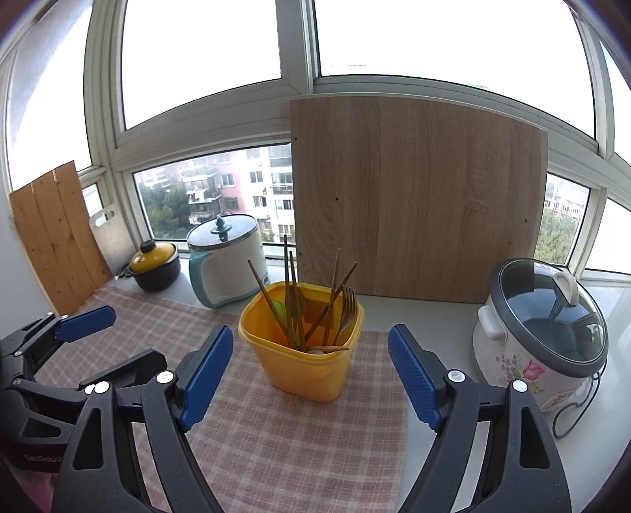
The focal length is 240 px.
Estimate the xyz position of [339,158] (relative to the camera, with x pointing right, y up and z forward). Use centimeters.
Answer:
(5.3, 19.5, 42.5)

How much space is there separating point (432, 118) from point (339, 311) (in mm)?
374

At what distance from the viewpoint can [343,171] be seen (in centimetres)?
43.3

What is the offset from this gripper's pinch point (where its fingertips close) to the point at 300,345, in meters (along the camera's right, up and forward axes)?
(-0.016, -0.082, 0.205)

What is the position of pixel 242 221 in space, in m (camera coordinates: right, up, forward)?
(-0.158, 0.094, 0.539)

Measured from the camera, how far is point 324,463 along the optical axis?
9.32 inches

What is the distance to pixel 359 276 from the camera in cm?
51.2

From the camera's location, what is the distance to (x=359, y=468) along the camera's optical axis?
0.224m

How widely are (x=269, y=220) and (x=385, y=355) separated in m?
0.465

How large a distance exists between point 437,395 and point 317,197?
0.439 m

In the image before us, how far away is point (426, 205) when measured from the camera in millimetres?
414

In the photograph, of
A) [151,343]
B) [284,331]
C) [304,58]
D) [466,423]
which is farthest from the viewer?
[151,343]

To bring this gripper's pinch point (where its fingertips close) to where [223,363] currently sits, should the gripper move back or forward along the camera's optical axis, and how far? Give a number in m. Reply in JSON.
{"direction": "back", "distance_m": 0.025}

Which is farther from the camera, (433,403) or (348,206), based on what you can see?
(348,206)

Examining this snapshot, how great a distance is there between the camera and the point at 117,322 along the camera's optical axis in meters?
0.469

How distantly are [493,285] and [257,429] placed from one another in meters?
0.409

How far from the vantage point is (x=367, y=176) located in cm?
42.5

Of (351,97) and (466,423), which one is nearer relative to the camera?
(466,423)

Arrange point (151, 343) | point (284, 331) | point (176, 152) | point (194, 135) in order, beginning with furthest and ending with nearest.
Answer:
point (176, 152), point (194, 135), point (151, 343), point (284, 331)

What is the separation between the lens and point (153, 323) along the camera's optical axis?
1.551 feet

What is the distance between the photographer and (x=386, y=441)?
0.253 metres

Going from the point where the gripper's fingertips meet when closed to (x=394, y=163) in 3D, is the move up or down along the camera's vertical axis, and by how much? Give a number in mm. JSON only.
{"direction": "up", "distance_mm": 218}

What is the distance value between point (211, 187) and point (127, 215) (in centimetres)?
39.3

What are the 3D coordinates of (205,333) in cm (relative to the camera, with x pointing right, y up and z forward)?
(-21.6, -14.5, 45.0)

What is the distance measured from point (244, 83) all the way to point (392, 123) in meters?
0.355

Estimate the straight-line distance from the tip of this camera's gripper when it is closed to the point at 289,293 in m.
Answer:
0.216
